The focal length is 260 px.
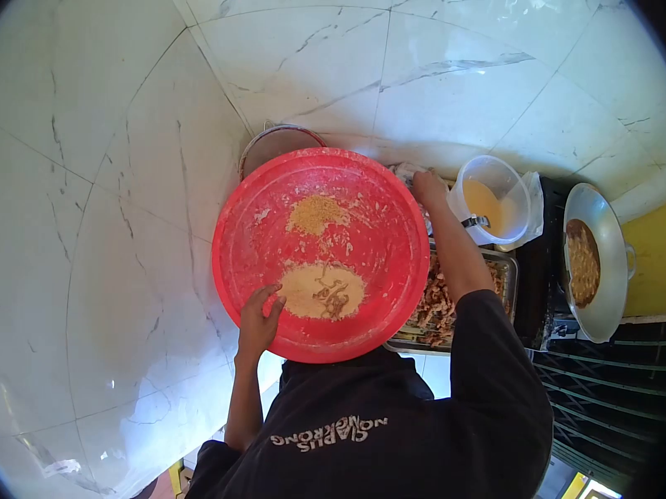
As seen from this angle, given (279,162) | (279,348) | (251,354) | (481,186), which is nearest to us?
(251,354)

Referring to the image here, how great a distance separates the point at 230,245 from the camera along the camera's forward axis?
53.9 centimetres

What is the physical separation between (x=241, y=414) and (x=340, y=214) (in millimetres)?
520

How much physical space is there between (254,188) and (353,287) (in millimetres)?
331

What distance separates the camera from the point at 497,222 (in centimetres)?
55.7

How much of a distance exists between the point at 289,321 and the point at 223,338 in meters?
0.178

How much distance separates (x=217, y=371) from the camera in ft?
1.819

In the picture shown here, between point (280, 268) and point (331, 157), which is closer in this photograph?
point (331, 157)

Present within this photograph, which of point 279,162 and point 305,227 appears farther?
point 305,227

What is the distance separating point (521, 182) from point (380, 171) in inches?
14.35

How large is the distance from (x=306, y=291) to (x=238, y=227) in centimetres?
22.4

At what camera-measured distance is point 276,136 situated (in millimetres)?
595

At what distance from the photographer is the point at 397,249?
0.584m

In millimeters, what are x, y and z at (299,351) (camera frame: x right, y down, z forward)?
(-63, 198, 469)

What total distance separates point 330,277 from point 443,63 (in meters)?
0.528

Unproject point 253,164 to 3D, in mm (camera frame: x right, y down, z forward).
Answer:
(-211, -227, 633)

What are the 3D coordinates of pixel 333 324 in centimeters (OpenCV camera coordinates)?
(0.1, 17.8, 59.4)

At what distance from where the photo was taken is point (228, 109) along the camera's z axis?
0.452 m

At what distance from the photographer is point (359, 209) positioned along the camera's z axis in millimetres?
648

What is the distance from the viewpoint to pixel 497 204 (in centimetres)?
56.9

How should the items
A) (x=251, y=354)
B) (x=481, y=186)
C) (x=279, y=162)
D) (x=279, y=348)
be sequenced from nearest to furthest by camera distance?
(x=251, y=354) < (x=279, y=348) < (x=279, y=162) < (x=481, y=186)

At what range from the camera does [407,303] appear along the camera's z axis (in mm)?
475
